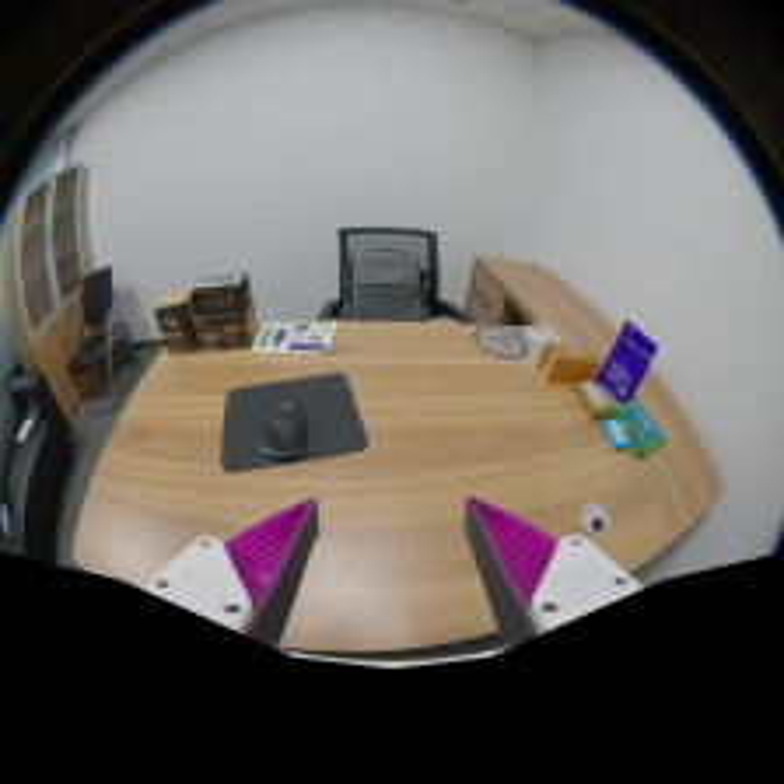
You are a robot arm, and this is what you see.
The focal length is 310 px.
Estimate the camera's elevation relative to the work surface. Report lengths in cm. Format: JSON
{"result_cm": 41.0}
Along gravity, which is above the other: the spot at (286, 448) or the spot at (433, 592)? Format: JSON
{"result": "spot at (286, 448)"}
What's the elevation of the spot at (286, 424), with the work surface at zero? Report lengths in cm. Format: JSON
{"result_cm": 4.8}
